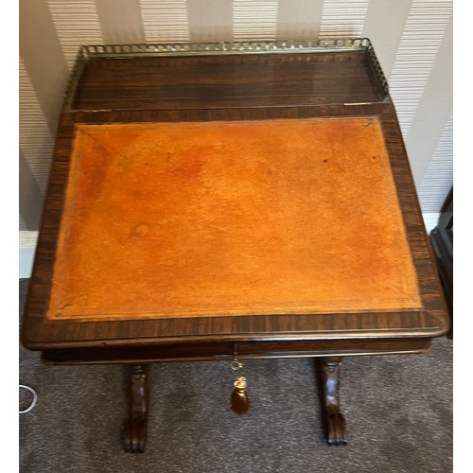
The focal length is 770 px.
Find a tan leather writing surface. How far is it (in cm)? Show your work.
Position in the image: (232, 222)
Endpoints: (61, 225), (399, 217)
Size in pixels = √((399 - 61)² + (225 - 217)²) = 338 px
Real size ≈ 47.8 cm
Depth = focal length · real size / size in pixels = 770 · 47.8 / 338 = 108.9 cm
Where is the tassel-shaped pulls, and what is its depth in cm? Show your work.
Position in the image: (239, 390)
Endpoints: (236, 350), (240, 414)
Size in pixels = √((240 - 236)² + (414 - 350)²) = 64 px
Real size ≈ 10.1 cm
Depth = focal length · real size / size in pixels = 770 · 10.1 / 64 = 121.5 cm
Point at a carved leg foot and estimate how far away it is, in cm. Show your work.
Position in the image: (137, 410)
Endpoints: (133, 452), (141, 365)
Size in pixels = √((141 - 133)² + (452 - 365)²) = 87 px
Real size ≈ 16.3 cm
Depth = focal length · real size / size in pixels = 770 · 16.3 / 87 = 144.3 cm
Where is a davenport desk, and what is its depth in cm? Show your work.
Position in the image: (230, 217)
Endpoints: (44, 220), (419, 213)
Size in pixels = √((419 - 44)² + (220 - 213)²) = 375 px
Real size ≈ 53.5 cm
Depth = focal length · real size / size in pixels = 770 · 53.5 / 375 = 109.9 cm
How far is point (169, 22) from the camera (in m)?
1.286
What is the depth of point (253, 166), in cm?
115.1
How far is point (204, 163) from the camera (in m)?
1.154
